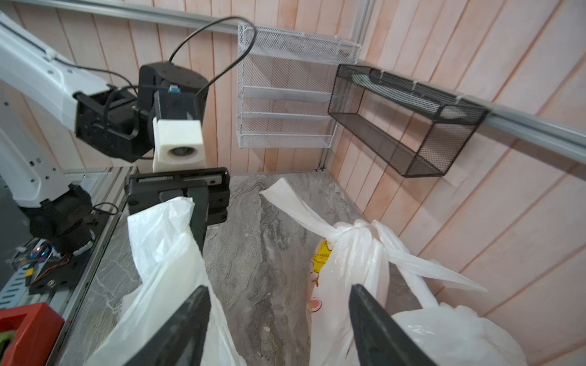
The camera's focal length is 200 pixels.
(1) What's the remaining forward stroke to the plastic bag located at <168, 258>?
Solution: 2.1 inches.
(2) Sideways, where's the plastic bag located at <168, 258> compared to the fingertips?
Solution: 3.5 inches left.
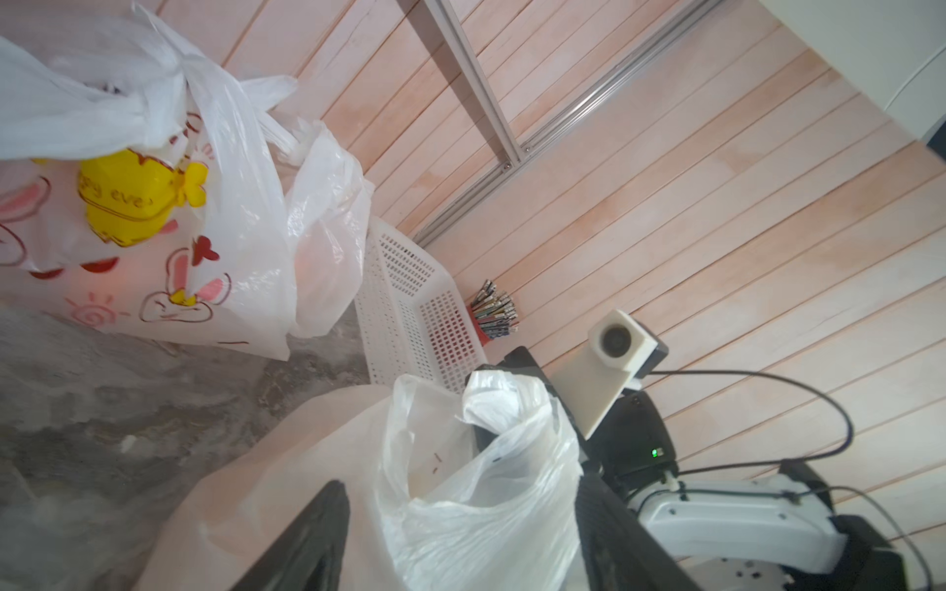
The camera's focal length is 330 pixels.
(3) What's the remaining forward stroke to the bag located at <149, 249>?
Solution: 6.2 inches.
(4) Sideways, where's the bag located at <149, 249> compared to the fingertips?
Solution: 8.5 inches left.
